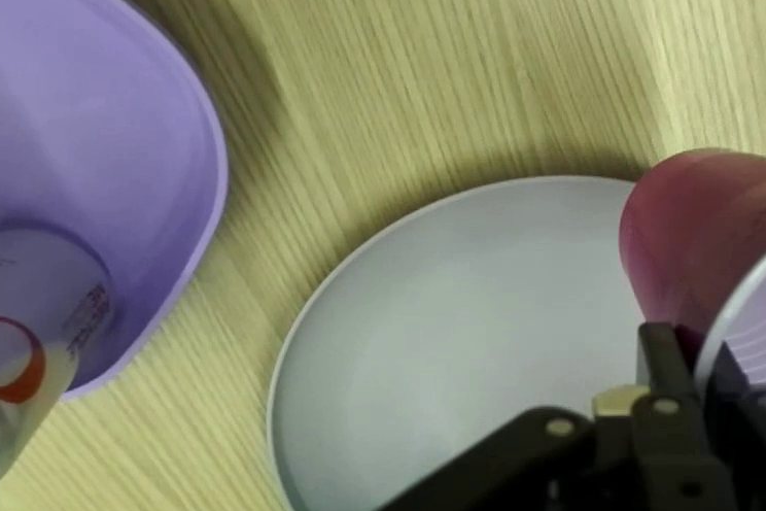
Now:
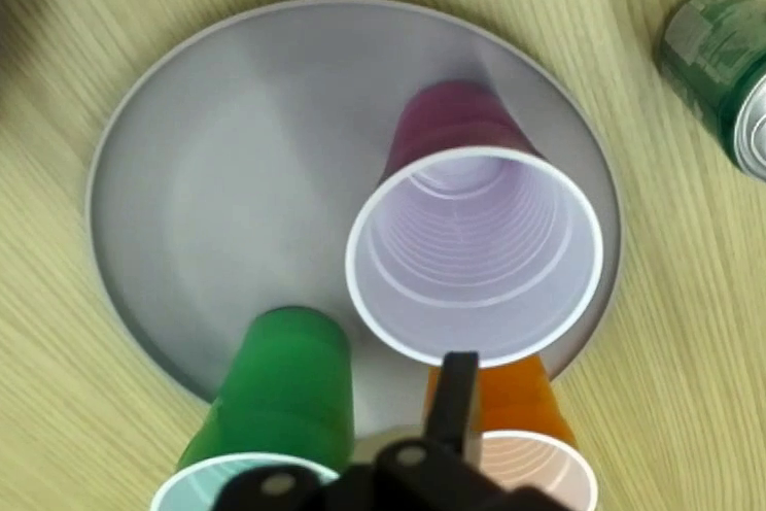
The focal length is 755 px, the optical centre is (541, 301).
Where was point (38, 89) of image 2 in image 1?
[246, 254]
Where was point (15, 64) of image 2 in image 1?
[230, 229]
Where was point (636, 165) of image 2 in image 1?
out of view
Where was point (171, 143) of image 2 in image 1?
[368, 309]
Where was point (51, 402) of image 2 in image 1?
out of view
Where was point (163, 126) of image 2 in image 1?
[364, 292]
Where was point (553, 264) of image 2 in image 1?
out of view
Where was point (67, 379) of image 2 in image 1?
out of view
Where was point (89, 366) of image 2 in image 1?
out of view
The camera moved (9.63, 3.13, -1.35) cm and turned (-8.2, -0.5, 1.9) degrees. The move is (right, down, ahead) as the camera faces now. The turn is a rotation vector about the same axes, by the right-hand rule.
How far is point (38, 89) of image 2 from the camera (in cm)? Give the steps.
In image 1: (246, 254)
Lens distortion: small
With the camera's turn undone = (246, 254) rotated by (8.2, 0.5, -1.9) degrees = (245, 154)
Shift in x = 245 − 38 = 207 px
Pixels from centre = 245 − 541 = -296 px
Depth = (focal length × move right − pixels from centre × move ahead) / shift = (755 × 9.63 − (-296) × (-1.35)) / 207 = (7270.65 − 399.6) / 207 = 6871.05 / 207 = 33.2 cm
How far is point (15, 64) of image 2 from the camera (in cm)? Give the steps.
In image 1: (230, 229)
Lens distortion: small
With the camera's turn undone = (230, 229) rotated by (8.2, 0.5, -1.9) degrees = (226, 129)
Shift in x = 226 − 15 = 211 px
Pixels from centre = 226 − 541 = -315 px
Depth = (focal length × move right − pixels from centre × move ahead) / shift = (755 × 9.63 − (-315) × (-1.35)) / 211 = (7270.65 − 425.25) / 211 = 6845.4 / 211 = 32.4 cm
